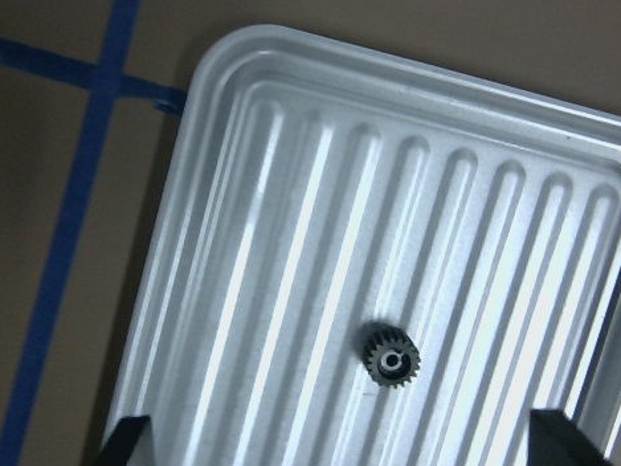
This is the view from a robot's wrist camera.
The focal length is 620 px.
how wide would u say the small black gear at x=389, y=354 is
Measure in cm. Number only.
2.2

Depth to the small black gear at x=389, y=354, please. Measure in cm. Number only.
24.4

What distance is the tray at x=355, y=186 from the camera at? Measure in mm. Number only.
245

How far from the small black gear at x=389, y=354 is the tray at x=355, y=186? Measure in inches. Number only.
2.7

